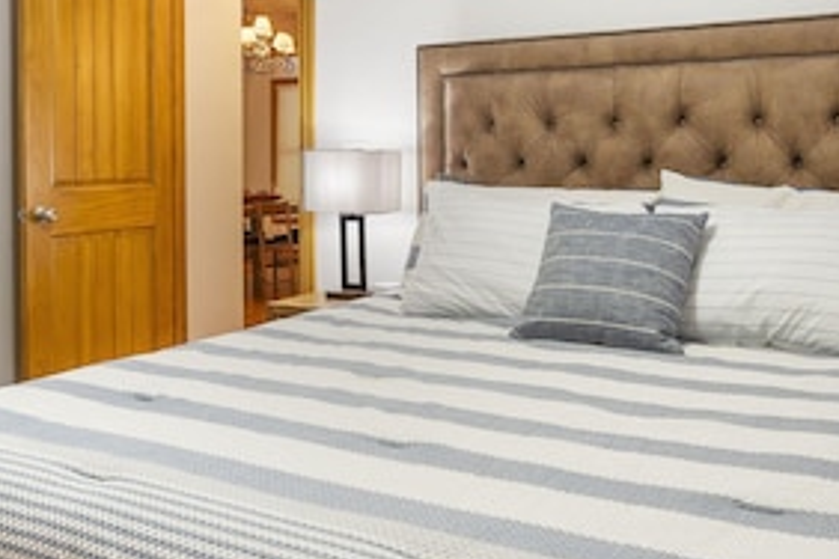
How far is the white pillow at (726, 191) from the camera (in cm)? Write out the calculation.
Edge pixels: (659, 180), (792, 198)
Real size ≈ 37.1 cm
Size in pixels = √((792 - 659)² + (198 - 180)²) = 134 px
Focal length ≈ 950 px
Depth = focal length × real size / size in pixels = 950 × 37.1 / 134 = 263.0 cm
